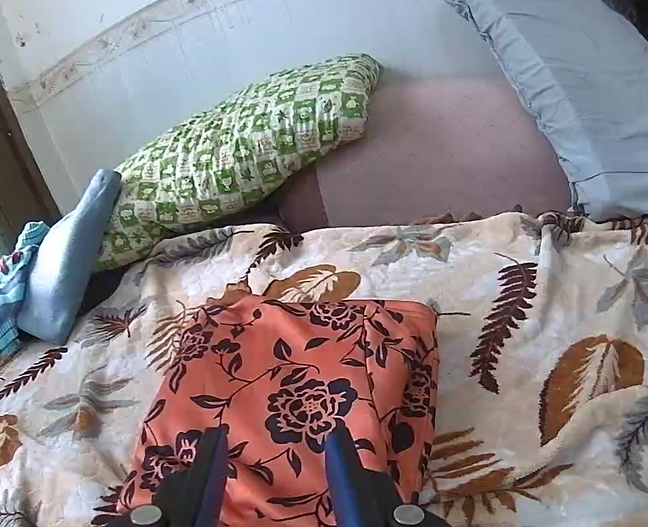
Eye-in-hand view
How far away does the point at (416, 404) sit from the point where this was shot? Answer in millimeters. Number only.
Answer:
318
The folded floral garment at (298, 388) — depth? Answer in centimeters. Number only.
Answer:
33.4
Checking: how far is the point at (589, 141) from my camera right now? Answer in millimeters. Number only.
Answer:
483
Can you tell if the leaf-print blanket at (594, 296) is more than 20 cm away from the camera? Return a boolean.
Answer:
True
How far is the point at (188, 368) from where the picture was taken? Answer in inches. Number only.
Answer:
14.4
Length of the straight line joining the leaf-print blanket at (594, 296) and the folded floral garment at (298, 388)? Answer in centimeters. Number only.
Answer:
38.4
